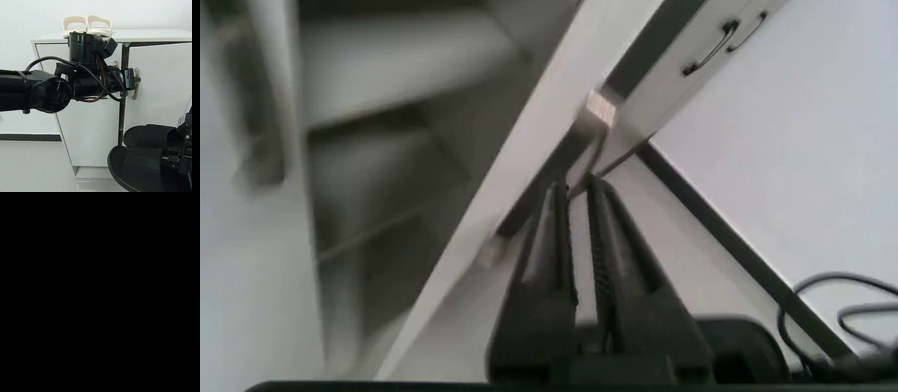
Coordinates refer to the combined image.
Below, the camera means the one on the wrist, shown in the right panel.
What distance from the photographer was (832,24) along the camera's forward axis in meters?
0.666

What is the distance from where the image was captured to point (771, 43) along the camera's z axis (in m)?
0.737

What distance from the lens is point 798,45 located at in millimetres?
709

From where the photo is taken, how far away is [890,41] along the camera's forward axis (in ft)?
2.058

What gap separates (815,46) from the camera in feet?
2.269

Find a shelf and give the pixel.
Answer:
[385, 65]
